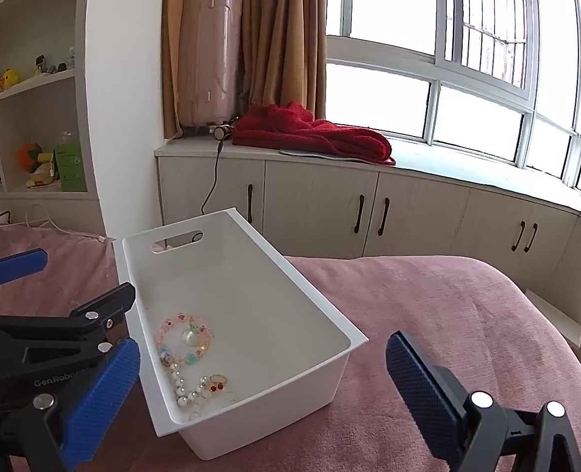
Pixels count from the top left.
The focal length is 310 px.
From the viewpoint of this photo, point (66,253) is 48.4 centimeters away.
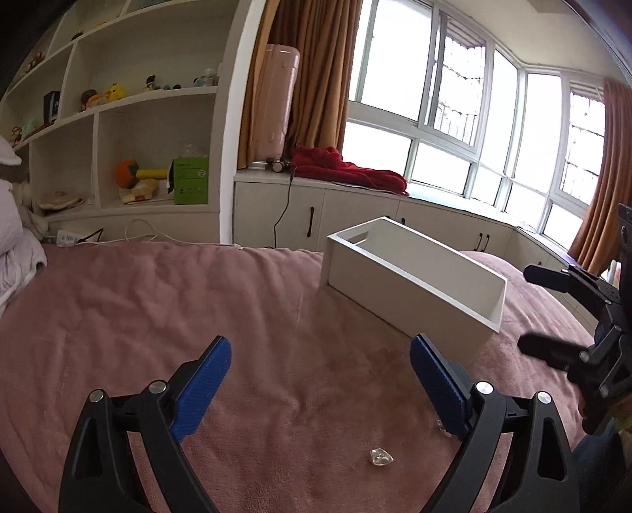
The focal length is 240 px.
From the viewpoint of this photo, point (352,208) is 99.2 centimeters away.
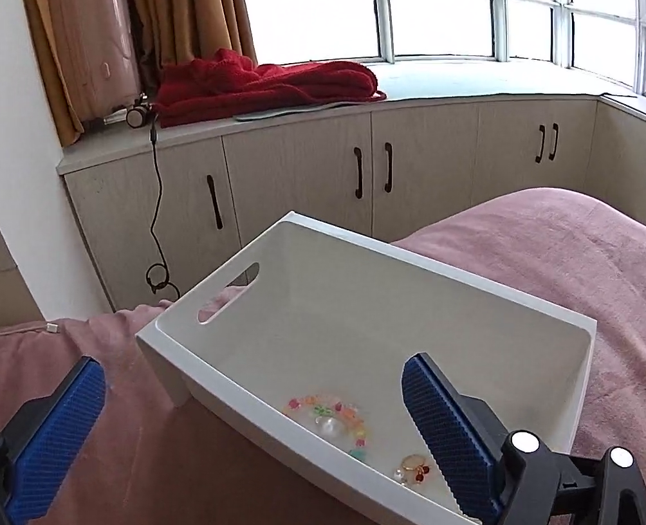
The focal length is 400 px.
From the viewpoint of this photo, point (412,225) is 110.6 centimeters away.
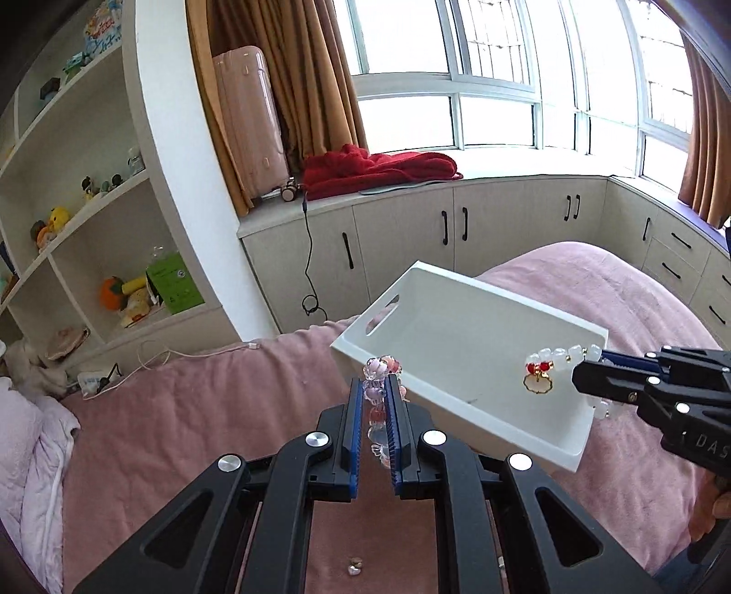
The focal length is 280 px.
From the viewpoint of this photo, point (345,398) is 36.9 centimeters away.
